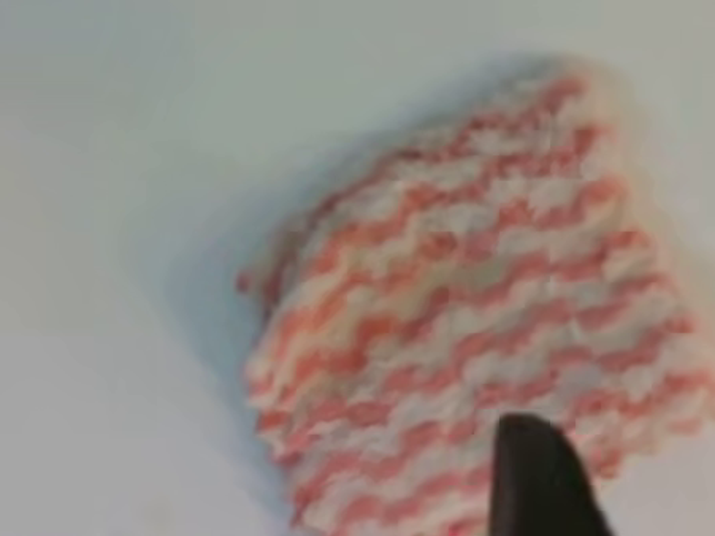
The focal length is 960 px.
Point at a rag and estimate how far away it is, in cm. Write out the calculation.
Position in the image: (489, 333)
Edge pixels: (259, 432), (656, 234)
Apparent span = sqrt((656 - 259)**2 + (432 - 234)**2) = 444 px
Actual span ~ 11.5 cm
Depth = focal length * actual span / apparent span = 960 * 11.5 / 444 = 24.9 cm
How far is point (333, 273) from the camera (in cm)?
25.6
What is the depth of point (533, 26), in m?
0.252
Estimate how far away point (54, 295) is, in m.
0.273
